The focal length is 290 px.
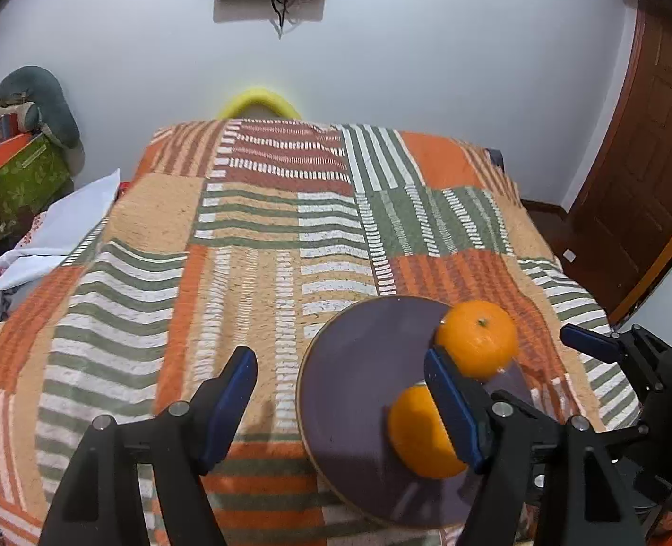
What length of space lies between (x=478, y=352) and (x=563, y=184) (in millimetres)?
2130

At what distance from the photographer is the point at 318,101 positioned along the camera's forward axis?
40.91 inches

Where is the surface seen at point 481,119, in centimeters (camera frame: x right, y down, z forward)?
(71.3, -76.0, 116.3)

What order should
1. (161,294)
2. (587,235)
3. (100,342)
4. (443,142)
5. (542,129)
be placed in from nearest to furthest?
(100,342), (161,294), (443,142), (542,129), (587,235)

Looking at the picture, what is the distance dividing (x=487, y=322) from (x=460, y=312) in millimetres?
24

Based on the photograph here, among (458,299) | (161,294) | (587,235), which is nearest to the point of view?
(161,294)

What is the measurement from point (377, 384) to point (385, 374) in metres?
0.011

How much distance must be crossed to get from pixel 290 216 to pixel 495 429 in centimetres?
30.7

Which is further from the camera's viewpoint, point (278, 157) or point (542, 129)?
point (542, 129)

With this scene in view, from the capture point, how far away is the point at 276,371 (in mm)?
205

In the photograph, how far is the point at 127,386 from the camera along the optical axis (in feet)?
0.539

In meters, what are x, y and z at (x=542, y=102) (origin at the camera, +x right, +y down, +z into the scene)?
(1.111, -0.930, 1.075)

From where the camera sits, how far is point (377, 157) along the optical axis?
1.438 feet

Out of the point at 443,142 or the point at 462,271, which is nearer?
the point at 462,271

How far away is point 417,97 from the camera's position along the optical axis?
3.498 ft

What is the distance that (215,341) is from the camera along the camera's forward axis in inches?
8.15

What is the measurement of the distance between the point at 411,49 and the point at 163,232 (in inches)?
46.31

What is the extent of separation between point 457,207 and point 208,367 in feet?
1.158

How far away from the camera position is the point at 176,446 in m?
0.055

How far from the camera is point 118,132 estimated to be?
0.898 metres

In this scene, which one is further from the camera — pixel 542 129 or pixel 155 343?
pixel 542 129

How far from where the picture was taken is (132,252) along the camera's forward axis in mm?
244

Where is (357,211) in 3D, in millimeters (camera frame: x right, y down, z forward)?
(27, -79, 365)
